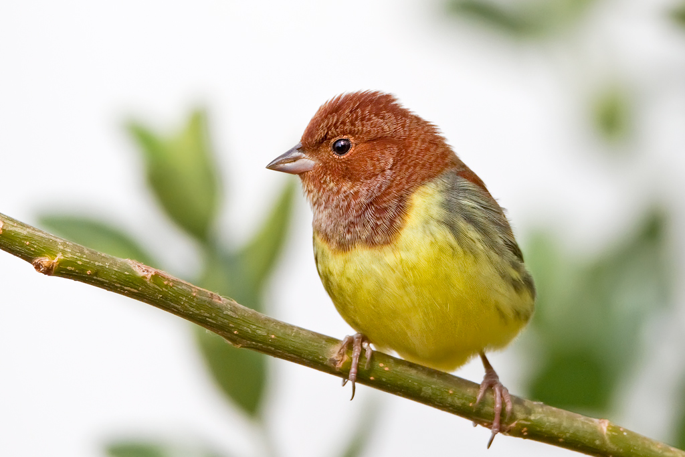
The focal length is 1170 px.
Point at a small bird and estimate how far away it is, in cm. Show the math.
Pixel: (409, 239)
Opposite edges: (327, 102), (511, 409)
Span in the image = √((511 − 327)² + (409 − 102)²) = 358 px
Real span ≈ 7.4 cm
Distance = focal length × real span ÷ span in the image = 1170 × 7.4 ÷ 358 = 24.2 cm
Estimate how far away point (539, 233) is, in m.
0.250
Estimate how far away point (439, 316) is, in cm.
23.2
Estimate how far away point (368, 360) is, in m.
0.217
